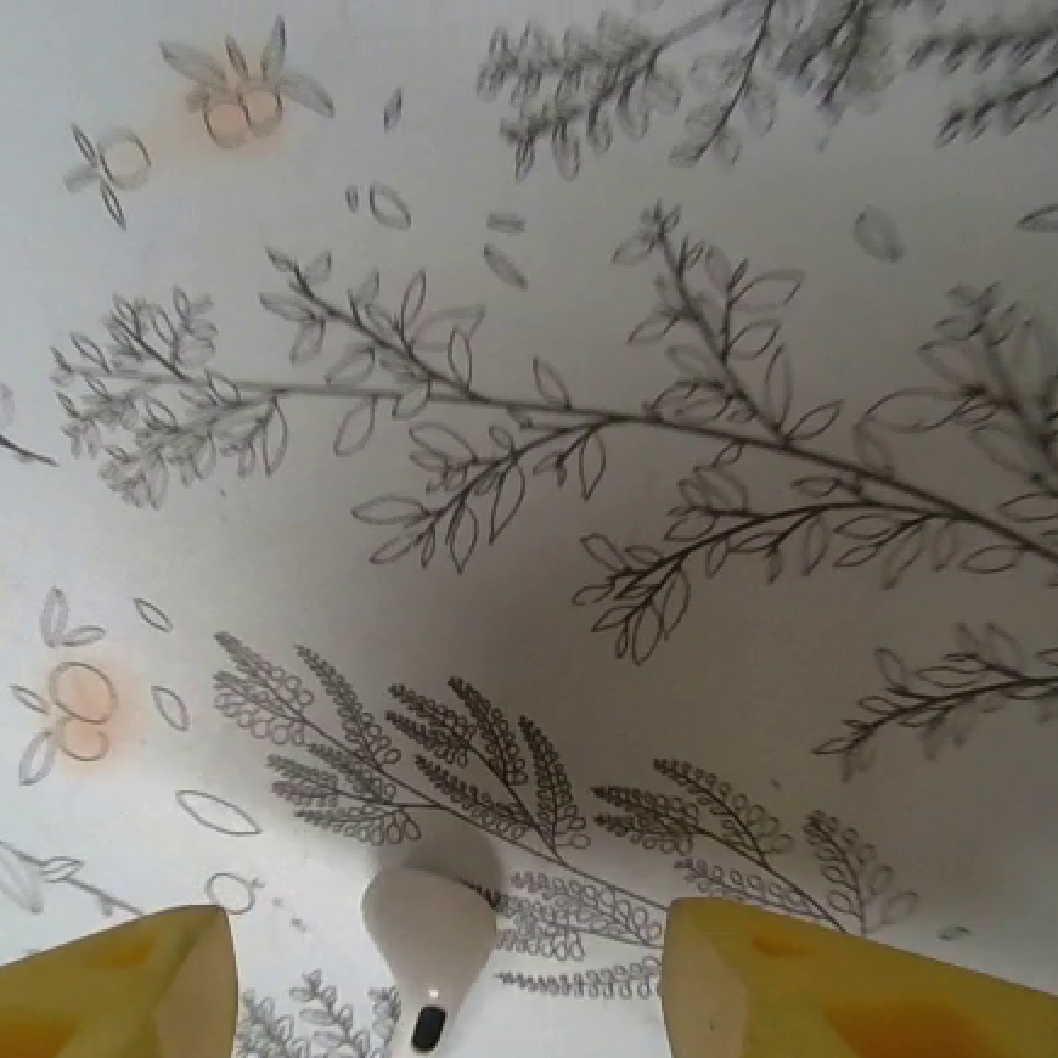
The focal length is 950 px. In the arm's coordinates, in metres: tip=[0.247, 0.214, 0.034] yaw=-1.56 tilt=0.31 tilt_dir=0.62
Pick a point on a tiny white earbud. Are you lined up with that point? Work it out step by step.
Tiny white earbud: at (431, 932)
Where the gripper would land: (481, 839)
Offset right in the picture ≈ -0.005 m
Offset up in the picture ≈ -0.009 m
Picture right, in the arm's axes = (cos(yaw), sin(yaw)) = (cos(-1.56), sin(-1.56)) = (0.011, -1.000)
Picture up, in the arm's axes = (-sin(yaw), cos(yaw)) = (1.000, 0.011)
Move = offset right × picture right + offset up × picture up = -0.005 × (0.011, -1.000) + (-0.009) × (1.000, 0.011) = (-0.009, 0.005) m
Target = tip + move = (0.247, 0.214) + (-0.009, 0.005) = (0.238, 0.219) m
Length of the move = √((-0.009)² + 0.005²) = 0.010 m
Lined up (within 0.02 m)? 0.010 < 0.02, so yes
